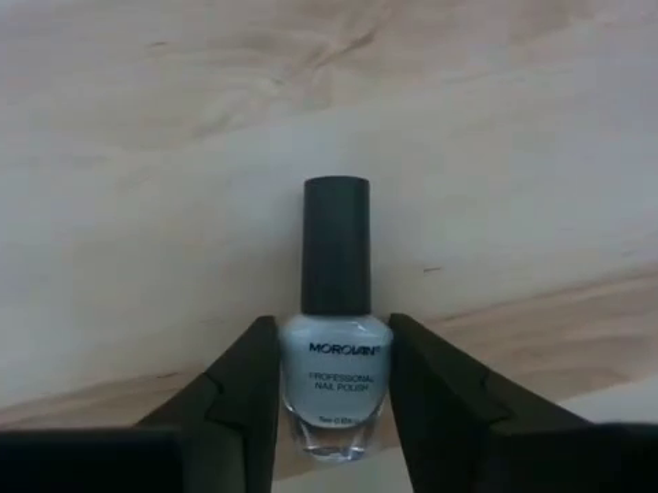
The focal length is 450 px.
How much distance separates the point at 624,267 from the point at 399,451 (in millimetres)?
75

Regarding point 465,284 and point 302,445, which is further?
point 465,284

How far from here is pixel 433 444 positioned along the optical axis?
0.249 feet

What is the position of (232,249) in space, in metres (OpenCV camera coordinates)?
(-0.023, 0.001, 0.105)

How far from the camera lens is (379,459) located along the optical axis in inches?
4.22

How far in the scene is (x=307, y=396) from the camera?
87mm

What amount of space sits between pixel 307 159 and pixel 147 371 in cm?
6.4

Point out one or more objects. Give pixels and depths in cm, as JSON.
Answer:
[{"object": "nail polish bottle", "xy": [332, 377], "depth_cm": 8.6}]

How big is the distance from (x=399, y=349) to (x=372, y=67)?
2.67 inches

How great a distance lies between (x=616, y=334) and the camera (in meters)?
0.120

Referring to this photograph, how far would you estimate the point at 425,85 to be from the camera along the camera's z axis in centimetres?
11.2

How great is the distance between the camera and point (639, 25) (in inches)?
4.79

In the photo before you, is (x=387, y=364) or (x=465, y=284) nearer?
(x=387, y=364)

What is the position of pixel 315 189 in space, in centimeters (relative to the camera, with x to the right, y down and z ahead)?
(-0.3, -1.2, 9.2)

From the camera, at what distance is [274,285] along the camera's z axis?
4.19 inches

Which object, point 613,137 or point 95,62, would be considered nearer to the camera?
point 95,62

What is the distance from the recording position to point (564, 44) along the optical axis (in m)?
0.118

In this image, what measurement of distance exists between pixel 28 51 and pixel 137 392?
0.276 feet
